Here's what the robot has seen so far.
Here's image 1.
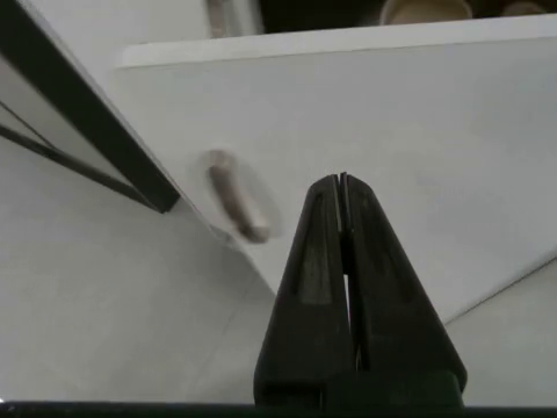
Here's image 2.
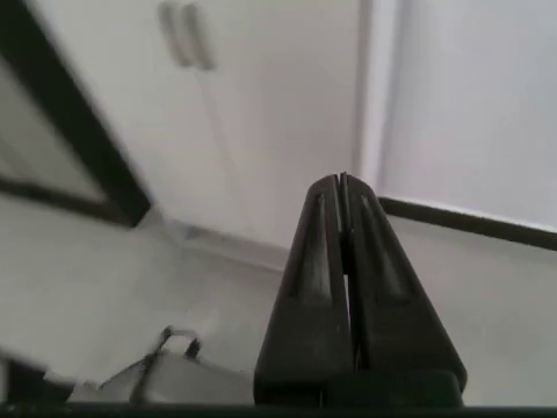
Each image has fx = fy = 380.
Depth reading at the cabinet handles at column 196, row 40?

Approximately 60.8 centimetres

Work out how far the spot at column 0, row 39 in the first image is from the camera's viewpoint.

Approximately 59.4 centimetres

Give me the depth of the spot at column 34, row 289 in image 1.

Approximately 112.7 centimetres

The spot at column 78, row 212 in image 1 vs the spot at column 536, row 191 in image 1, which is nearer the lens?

The spot at column 536, row 191 in image 1

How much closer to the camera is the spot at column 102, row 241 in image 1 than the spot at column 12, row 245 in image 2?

26.5 centimetres

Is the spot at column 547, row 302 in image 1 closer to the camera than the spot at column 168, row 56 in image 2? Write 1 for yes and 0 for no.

0

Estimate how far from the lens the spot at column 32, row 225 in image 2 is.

Approximately 143.7 centimetres

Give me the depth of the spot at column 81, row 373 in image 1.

Approximately 100.4 centimetres

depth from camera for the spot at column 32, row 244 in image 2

Approximately 138.9 centimetres

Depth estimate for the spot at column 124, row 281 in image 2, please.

Approximately 123.9 centimetres

